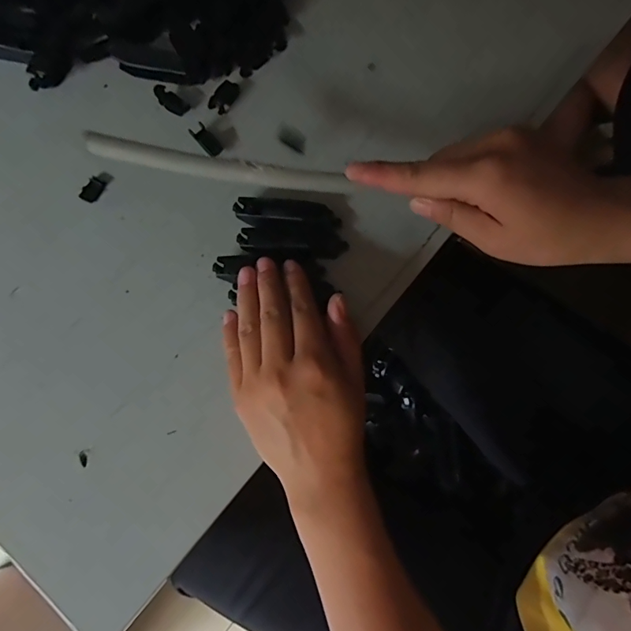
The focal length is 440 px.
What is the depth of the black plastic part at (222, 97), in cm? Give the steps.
Endpoints: (232, 82), (211, 109)
Actual size ≈ 2.8 cm
Apparent size = √((232 - 211)² + (109 - 82)²) = 34 px
Depth = focal length · actual size / apparent size = 440 · 2.8 / 34 = 36.2 cm
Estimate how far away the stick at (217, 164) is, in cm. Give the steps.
Endpoints: (86, 144), (354, 188)
Actual size ≈ 16.0 cm
Apparent size = √((354 - 86)² + (188 - 144)²) = 272 px
Depth = focal length · actual size / apparent size = 440 · 16.0 / 272 = 25.9 cm
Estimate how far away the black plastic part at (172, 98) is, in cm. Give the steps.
Endpoints: (153, 87), (186, 113)
Actual size ≈ 3.3 cm
Apparent size = √((186 - 153)² + (113 - 87)²) = 42 px
Depth = focal length · actual size / apparent size = 440 · 3.3 / 42 = 34.6 cm
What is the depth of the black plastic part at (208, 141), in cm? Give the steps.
Endpoints: (198, 123), (222, 150)
Actual size ≈ 2.8 cm
Apparent size = √((222 - 198)² + (150 - 123)²) = 36 px
Depth = focal length · actual size / apparent size = 440 · 2.8 / 36 = 34.2 cm
